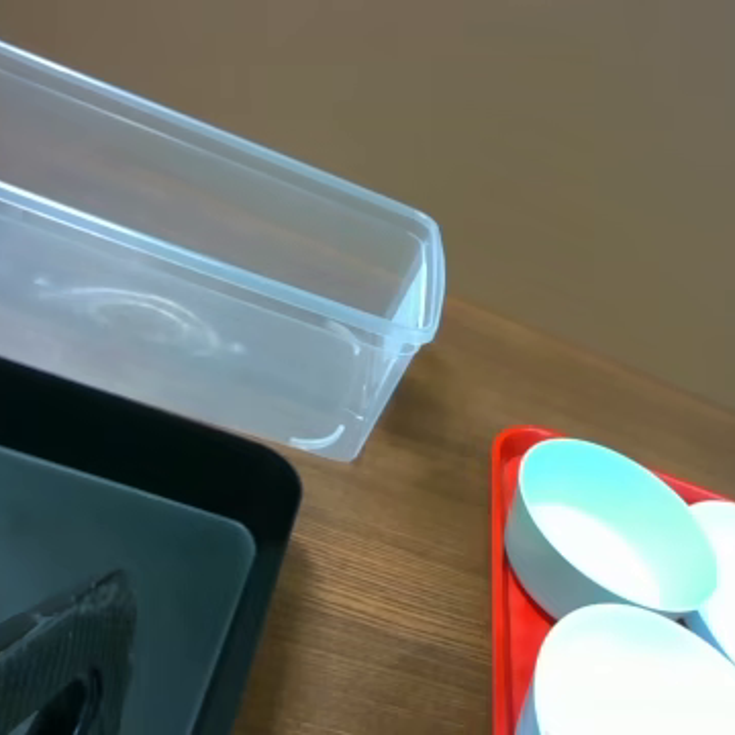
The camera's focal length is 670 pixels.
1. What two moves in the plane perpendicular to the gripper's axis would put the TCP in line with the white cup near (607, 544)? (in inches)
right by 3.4 in, then down by 7.7 in
